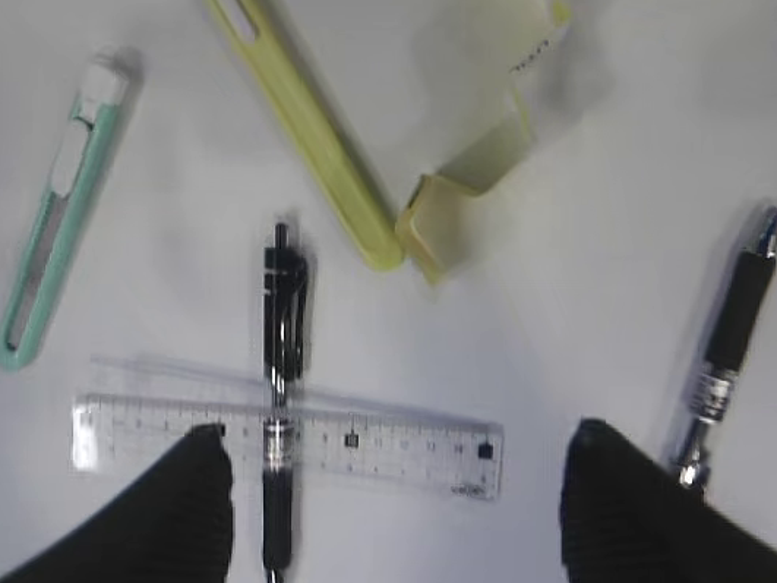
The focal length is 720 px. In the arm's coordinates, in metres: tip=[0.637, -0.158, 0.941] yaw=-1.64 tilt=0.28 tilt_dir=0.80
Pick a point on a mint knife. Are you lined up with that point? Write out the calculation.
Mint knife: pixel (56, 248)
Where the gripper would land: (468, 267)
Offset right in the picture: about -0.162 m
Offset up in the picture: about 0.001 m
Picture right, in the arm's axes = (cos(yaw), sin(yaw)) = (cos(-1.64), sin(-1.64)) = (-0.069, -0.998)
Picture up, in the arm's axes = (-sin(yaw), cos(yaw)) = (0.998, -0.069)
Move = offset right * picture right + offset up * picture up = -0.162 * (-0.069, -0.998) + 0.001 * (0.998, -0.069) = (0.012, 0.162) m
Goal = tip + move = (0.637, -0.158) + (0.012, 0.162) = (0.649, 0.004) m
Length of the move = sqrt(0.012^2 + 0.162^2) = 0.162 m
Lined up (within 0.02 m)? 0.162 >= 0.02, so no
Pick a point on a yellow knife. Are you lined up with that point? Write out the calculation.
Yellow knife: pixel (310, 122)
Where the gripper would land: (468, 267)
Offset right in the picture: about -0.057 m
Offset up in the picture: about 0.051 m
Picture right, in the arm's axes = (cos(yaw), sin(yaw)) = (cos(-1.64), sin(-1.64)) = (-0.069, -0.998)
Picture up, in the arm's axes = (-sin(yaw), cos(yaw)) = (0.998, -0.069)
Move = offset right * picture right + offset up * picture up = -0.057 * (-0.069, -0.998) + 0.051 * (0.998, -0.069) = (0.055, 0.053) m
Goal = tip + move = (0.637, -0.158) + (0.055, 0.053) = (0.692, -0.105) m
Length of the move = sqrt(0.055^2 + 0.053^2) = 0.076 m
Lined up (within 0.02 m)? 0.076 >= 0.02, so no
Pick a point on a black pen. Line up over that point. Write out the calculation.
Black pen: pixel (280, 409)
Where the gripper would land: (468, 267)
Offset right in the picture: about -0.068 m
Offset up in the picture: about -0.055 m
Picture right, in the arm's axes = (cos(yaw), sin(yaw)) = (cos(-1.64), sin(-1.64)) = (-0.069, -0.998)
Picture up, in the arm's axes = (-sin(yaw), cos(yaw)) = (0.998, -0.069)
Move = offset right * picture right + offset up * picture up = -0.068 * (-0.069, -0.998) + (-0.055) * (0.998, -0.069) = (-0.050, 0.072) m
Goal = tip + move = (0.637, -0.158) + (-0.050, 0.072) = (0.587, -0.086) m
Length of the move = sqrt((-0.050)^2 + 0.072^2) = 0.088 m
Lined up already (within 0.02 m)? 0.088 >= 0.02, so no
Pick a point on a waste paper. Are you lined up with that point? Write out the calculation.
Waste paper: pixel (490, 100)
Where the gripper would land: (468, 267)
Offset right in the picture: about 0.006 m
Offset up in the picture: about 0.059 m
Picture right, in the arm's axes = (cos(yaw), sin(yaw)) = (cos(-1.64), sin(-1.64)) = (-0.069, -0.998)
Picture up, in the arm's axes = (-sin(yaw), cos(yaw)) = (0.998, -0.069)
Move = offset right * picture right + offset up * picture up = 0.006 * (-0.069, -0.998) + 0.059 * (0.998, -0.069) = (0.058, -0.010) m
Goal = tip + move = (0.637, -0.158) + (0.058, -0.010) = (0.695, -0.168) m
Length of the move = sqrt(0.058^2 + (-0.010)^2) = 0.059 m
Lined up (within 0.02 m)? 0.059 >= 0.02, so no
